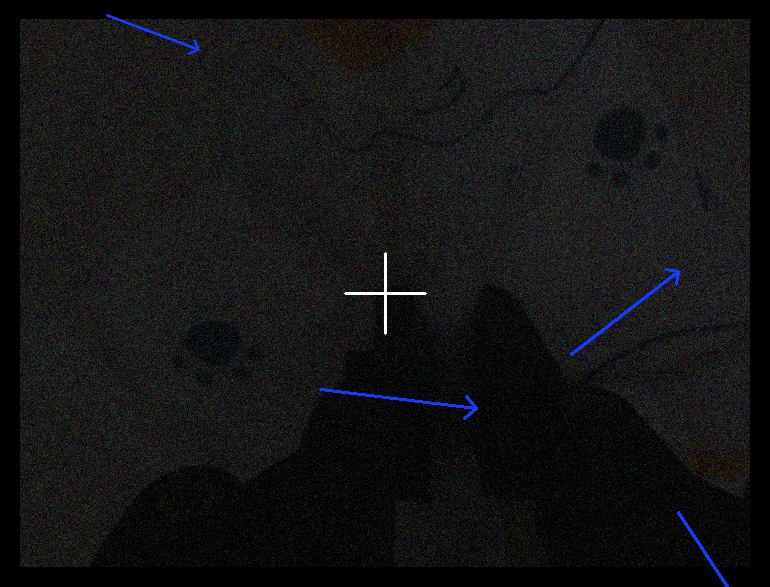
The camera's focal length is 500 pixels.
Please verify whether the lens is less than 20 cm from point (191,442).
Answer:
yes
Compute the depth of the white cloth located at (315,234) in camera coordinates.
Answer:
around 9.7 cm
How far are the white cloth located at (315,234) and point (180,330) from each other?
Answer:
around 3.2 cm
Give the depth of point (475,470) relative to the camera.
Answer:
around 9.5 cm
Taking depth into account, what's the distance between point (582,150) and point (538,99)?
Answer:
around 1.2 cm
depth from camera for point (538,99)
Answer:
around 9.0 cm
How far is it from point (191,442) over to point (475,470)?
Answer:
around 5.6 cm
